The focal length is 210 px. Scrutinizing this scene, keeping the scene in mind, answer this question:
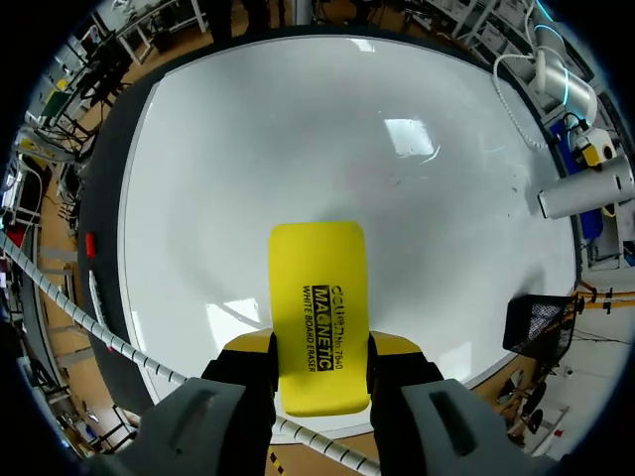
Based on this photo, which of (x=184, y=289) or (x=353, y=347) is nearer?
(x=353, y=347)

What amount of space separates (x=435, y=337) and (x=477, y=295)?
0.242ft

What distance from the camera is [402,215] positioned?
0.636 feet

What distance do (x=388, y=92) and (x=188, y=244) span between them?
0.30 metres

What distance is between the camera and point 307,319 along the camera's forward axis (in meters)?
0.09

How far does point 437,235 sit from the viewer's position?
7.63 inches

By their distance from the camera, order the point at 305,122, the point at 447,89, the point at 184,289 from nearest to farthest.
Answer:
the point at 184,289 → the point at 305,122 → the point at 447,89

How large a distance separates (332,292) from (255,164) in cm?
15.9

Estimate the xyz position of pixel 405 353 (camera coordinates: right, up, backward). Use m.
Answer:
(0.034, -0.045, -0.072)

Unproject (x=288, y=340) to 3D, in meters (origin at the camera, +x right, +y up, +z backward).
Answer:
(-0.016, -0.045, -0.088)

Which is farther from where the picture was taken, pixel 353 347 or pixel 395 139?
pixel 395 139

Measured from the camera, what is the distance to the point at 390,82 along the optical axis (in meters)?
0.22

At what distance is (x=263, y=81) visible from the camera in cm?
20.9

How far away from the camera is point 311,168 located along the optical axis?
19.5cm

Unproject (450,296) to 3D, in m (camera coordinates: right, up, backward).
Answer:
(0.136, -0.056, -0.187)

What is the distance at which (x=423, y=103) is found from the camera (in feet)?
0.71

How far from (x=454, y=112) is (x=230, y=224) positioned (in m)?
0.34

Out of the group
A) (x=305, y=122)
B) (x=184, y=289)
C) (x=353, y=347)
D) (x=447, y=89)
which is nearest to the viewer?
(x=353, y=347)

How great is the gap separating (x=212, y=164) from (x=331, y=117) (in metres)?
0.14

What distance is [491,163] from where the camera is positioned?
0.21 m

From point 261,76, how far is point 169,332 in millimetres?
337

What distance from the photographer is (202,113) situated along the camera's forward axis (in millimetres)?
199

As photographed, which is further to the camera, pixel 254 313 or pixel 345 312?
pixel 254 313
